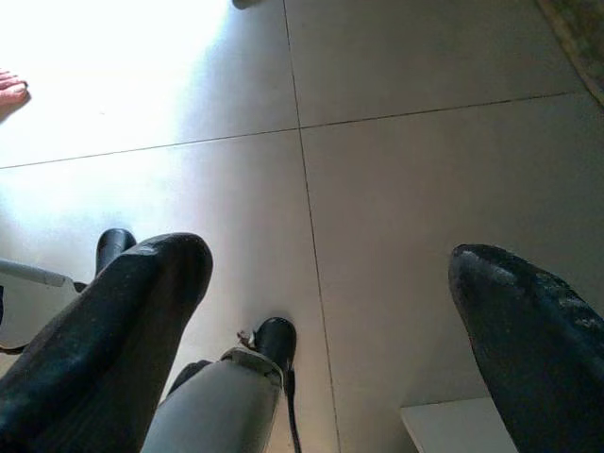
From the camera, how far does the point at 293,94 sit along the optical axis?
67.3 centimetres

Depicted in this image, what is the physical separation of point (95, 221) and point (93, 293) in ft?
2.32

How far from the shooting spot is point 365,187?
0.65m

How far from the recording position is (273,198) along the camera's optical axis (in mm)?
669

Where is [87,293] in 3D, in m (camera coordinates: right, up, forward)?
(-0.037, -0.012, 0.065)

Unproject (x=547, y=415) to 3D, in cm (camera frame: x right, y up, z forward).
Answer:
(4.4, -3.4, 6.8)

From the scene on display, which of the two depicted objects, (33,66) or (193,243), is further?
(33,66)

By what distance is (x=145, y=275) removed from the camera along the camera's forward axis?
69mm

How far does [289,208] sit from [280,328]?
20.4cm

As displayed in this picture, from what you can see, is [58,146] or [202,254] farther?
[58,146]

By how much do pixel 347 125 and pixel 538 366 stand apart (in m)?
0.62

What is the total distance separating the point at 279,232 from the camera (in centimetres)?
66.5

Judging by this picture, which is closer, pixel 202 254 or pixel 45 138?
pixel 202 254

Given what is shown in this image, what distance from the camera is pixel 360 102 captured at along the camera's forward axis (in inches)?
26.10

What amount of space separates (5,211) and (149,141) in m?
0.29

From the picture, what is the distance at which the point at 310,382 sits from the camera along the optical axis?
651 millimetres

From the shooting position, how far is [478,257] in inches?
3.51
